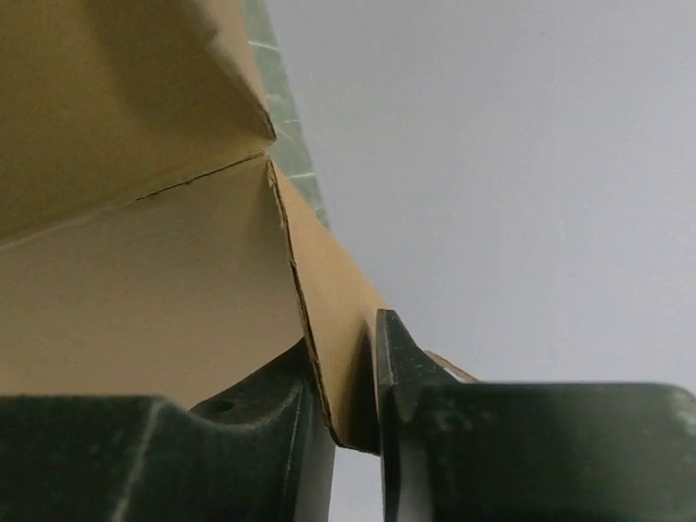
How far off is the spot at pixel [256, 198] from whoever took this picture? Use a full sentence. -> The distance from the camera to the spot at pixel [256, 198] is 135 mm.
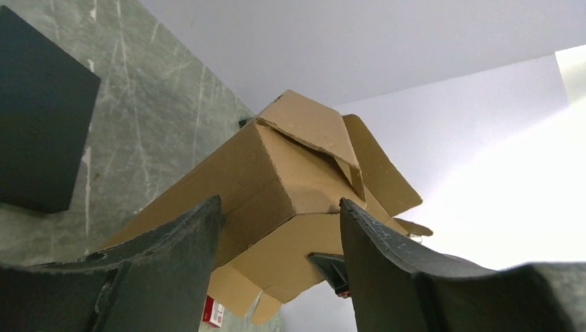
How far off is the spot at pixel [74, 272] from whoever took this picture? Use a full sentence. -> The distance from the camera to the spot at pixel [74, 272] is 50 mm.
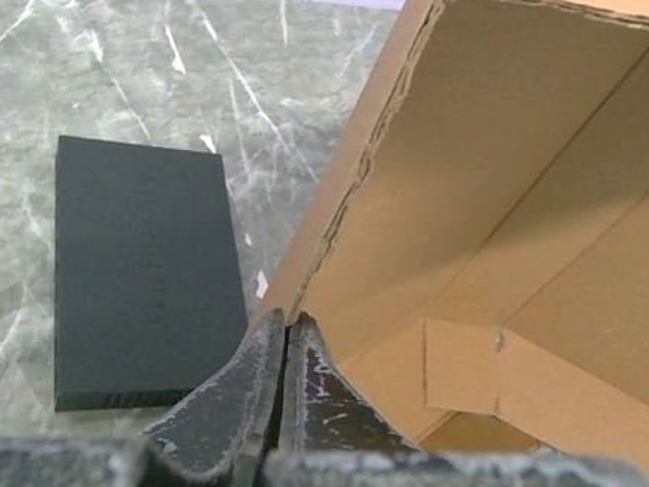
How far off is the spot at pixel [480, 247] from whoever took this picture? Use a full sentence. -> The distance from the camera to the spot at pixel [480, 247] is 366 mm.
